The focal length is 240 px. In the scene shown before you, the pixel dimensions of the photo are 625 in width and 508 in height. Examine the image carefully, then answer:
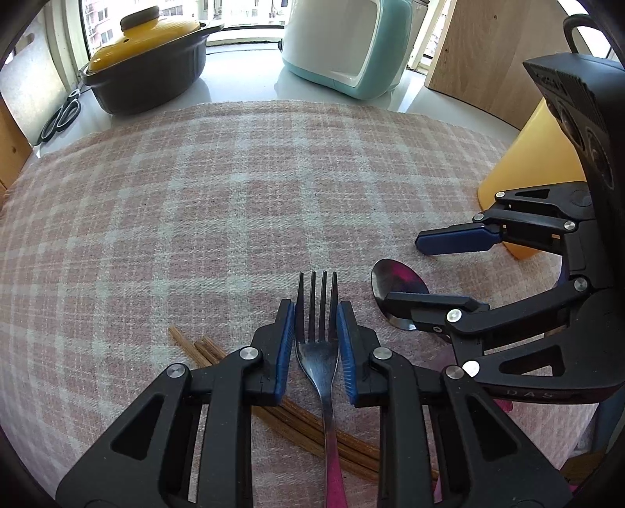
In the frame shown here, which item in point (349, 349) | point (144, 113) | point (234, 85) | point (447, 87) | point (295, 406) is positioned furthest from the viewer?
point (447, 87)

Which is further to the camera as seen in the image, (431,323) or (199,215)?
(199,215)

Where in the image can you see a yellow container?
[524,164]

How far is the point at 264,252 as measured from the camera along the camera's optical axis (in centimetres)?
14.2

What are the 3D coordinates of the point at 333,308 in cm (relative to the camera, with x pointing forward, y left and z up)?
(12.4, -1.0, -3.2)

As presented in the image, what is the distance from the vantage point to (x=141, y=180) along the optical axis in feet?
0.49

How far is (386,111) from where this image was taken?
23.6cm

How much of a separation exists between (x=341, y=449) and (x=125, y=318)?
14.4 cm

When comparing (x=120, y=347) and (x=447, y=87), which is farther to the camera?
(x=447, y=87)

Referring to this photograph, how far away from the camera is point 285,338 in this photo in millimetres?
90

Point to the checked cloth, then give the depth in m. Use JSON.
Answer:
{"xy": [218, 203], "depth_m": 0.151}

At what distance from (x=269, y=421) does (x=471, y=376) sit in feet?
0.32

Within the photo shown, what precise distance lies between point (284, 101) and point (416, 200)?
0.16m

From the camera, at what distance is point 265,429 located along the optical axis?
98mm

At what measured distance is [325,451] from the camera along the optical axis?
0.09 meters

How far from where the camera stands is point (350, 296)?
13.8 centimetres

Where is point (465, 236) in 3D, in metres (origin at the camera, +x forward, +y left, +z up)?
(0.128, -0.094, 0.006)

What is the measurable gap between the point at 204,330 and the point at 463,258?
0.19 meters

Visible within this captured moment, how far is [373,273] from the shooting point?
5.70 inches
